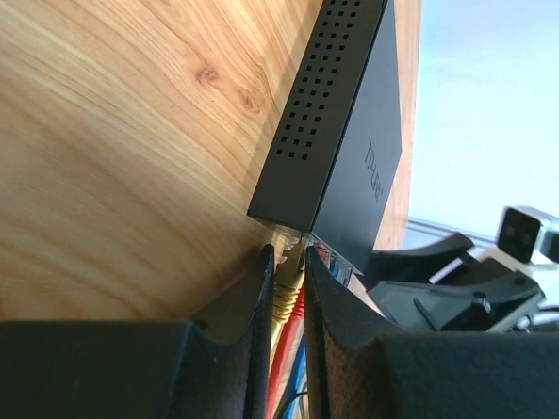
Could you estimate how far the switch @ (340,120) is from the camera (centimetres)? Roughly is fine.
approx. 13 cm
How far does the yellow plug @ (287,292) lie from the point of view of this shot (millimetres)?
approx. 143 mm
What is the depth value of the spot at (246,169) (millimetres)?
approx. 124 mm
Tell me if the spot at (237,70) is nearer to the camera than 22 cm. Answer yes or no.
yes
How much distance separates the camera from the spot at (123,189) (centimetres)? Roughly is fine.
approx. 8 cm
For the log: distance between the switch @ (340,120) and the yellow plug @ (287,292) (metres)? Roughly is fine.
approx. 0.07 m
